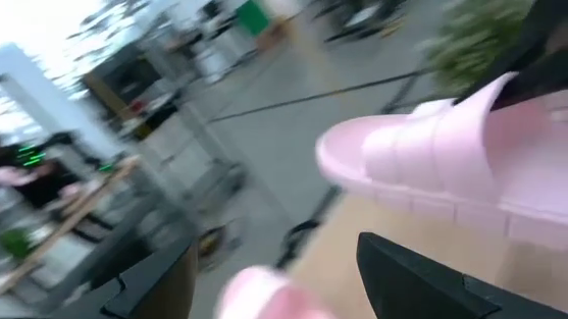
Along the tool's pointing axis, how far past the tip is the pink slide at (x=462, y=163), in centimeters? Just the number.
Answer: 9
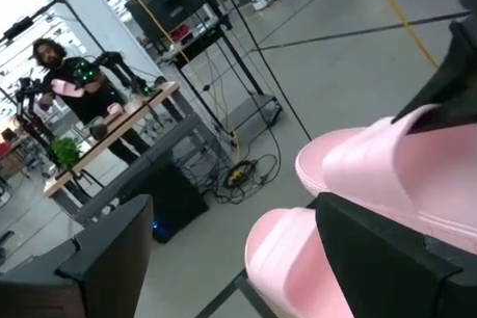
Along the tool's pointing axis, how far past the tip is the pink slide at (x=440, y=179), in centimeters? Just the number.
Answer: 14
